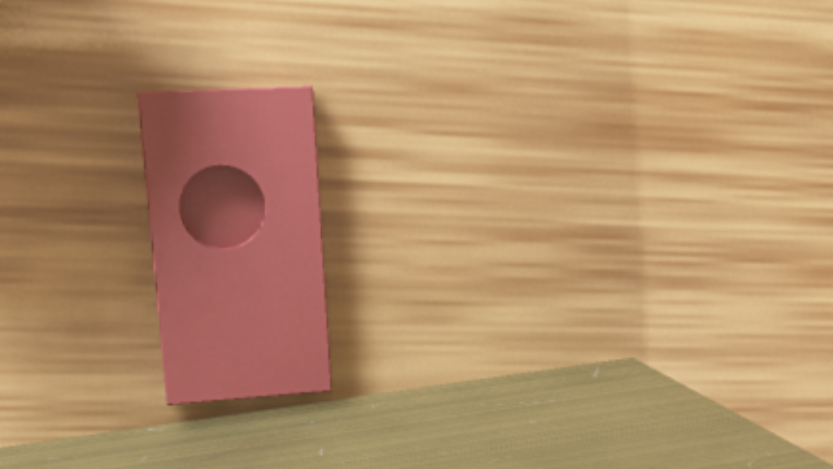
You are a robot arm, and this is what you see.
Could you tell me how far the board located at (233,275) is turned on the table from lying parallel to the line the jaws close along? about 87 deg
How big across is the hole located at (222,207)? about 2 centimetres
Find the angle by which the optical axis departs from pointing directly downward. about 11 deg
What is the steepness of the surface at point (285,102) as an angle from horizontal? about 0 deg
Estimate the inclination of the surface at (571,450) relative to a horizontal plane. about 90 deg
